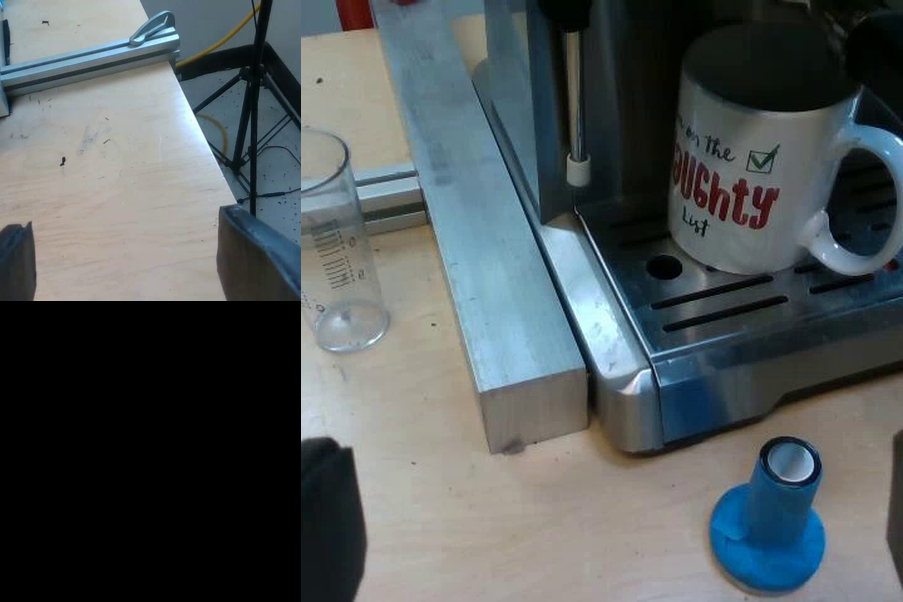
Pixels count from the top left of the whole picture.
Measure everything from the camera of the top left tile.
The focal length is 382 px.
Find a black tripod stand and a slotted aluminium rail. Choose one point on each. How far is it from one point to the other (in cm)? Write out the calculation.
Black tripod stand: pixel (249, 106), depth: about 102.2 cm
Slotted aluminium rail: pixel (89, 63), depth: about 50.2 cm
Offset across the image: about 39.1 cm
Depth offset = 102.2 - 50.2 = 52.0 cm
Total distance = sqrt(offset across the image^2 + depth offset^2) = sqrt(39.1^2 + 52.0^2) = 65.1 cm
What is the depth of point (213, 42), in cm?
150.4
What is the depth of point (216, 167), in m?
0.404
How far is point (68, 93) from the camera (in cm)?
51.1
